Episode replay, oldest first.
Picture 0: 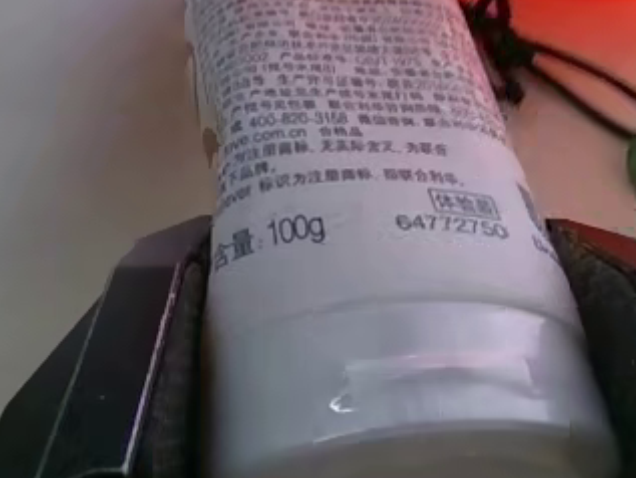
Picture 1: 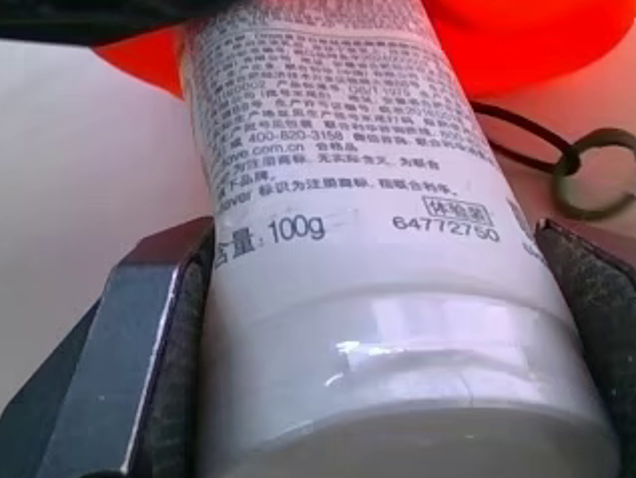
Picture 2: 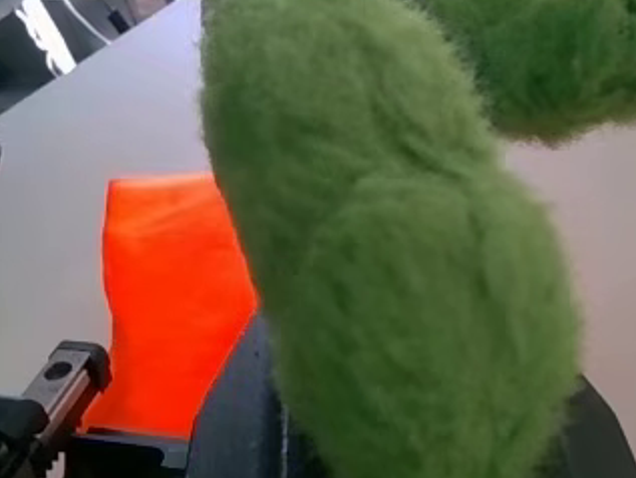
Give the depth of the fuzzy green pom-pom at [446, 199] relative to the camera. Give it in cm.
It's 5.8 cm away.
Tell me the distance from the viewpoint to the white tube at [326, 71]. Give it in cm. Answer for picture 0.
Approximately 9.7 cm.
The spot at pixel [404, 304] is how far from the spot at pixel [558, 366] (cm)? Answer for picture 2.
I'd say 1.4 cm.
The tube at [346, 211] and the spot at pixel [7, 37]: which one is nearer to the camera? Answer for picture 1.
The tube at [346, 211] is closer to the camera.
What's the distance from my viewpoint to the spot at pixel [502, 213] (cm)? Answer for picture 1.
Approximately 8.8 cm.
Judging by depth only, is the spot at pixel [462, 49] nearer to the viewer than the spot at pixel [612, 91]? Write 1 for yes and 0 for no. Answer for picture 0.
1
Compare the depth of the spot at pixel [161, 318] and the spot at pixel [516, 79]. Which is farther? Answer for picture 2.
Looks like the spot at pixel [161, 318].
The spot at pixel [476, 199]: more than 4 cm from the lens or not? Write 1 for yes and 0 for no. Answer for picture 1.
1
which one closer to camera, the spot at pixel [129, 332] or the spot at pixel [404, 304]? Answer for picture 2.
Should be the spot at pixel [404, 304].
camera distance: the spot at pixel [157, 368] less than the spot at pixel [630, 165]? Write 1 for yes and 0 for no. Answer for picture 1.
1
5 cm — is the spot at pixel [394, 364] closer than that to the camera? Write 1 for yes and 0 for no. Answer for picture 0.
0
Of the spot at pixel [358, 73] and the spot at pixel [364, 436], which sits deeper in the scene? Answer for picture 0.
Farther: the spot at pixel [358, 73]
